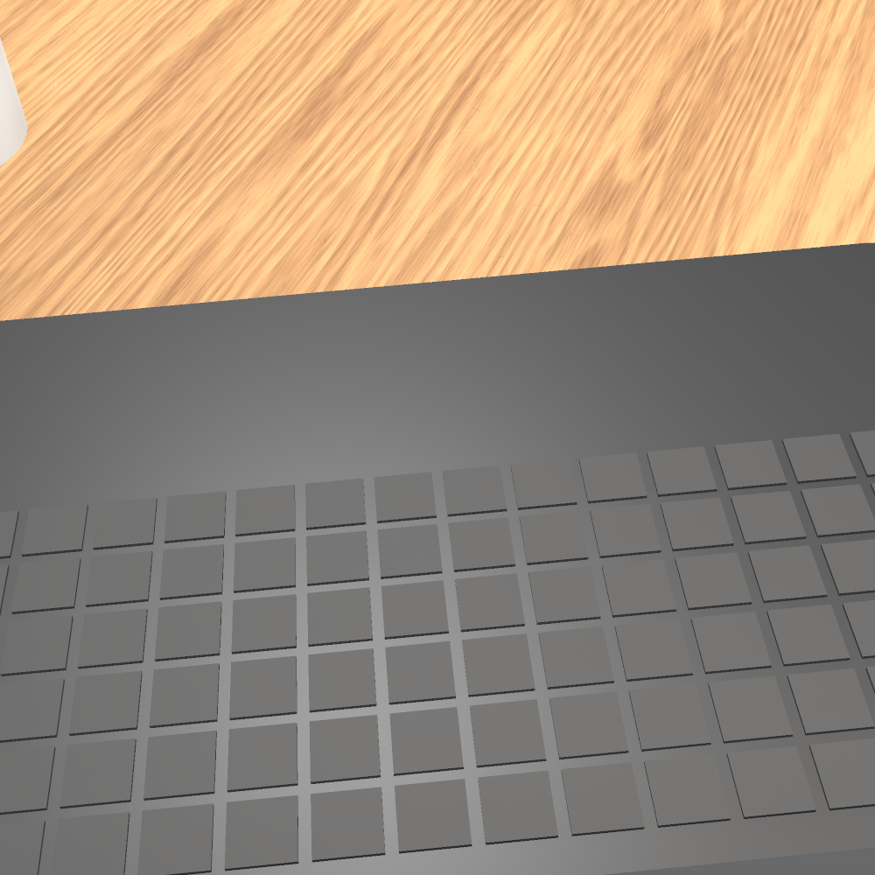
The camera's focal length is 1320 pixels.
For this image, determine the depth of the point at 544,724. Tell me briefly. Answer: Approximately 310 mm.
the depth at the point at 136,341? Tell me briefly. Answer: 411 mm from the camera.
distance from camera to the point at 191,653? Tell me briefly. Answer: 327 mm or so.
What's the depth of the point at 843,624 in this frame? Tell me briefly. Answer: Close to 325 mm.
